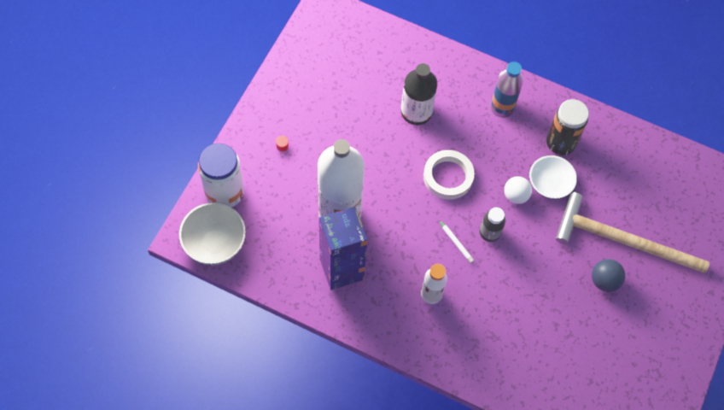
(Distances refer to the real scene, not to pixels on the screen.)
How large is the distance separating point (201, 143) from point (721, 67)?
5.638ft

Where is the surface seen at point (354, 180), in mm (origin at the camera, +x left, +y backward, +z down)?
(14, -1963, -46)

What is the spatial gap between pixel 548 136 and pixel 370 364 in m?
1.051

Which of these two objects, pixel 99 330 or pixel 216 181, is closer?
pixel 216 181

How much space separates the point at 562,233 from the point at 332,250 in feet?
1.714

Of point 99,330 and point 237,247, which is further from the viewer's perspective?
point 99,330

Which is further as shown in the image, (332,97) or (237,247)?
(332,97)

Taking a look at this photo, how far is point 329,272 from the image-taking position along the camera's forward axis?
2.054 m

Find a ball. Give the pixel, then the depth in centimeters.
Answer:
[517, 190], 216.8 centimeters

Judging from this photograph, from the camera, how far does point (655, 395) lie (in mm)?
2053

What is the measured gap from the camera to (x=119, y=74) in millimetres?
3391

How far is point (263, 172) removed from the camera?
222.8 centimetres

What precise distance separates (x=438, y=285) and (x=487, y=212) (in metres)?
0.205

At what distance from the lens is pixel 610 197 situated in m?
2.227

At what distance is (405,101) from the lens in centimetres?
222.0

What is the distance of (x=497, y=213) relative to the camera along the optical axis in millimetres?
2104

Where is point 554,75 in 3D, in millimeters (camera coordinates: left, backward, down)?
(-631, -3437, -424)

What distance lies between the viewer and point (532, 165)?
2.253 meters
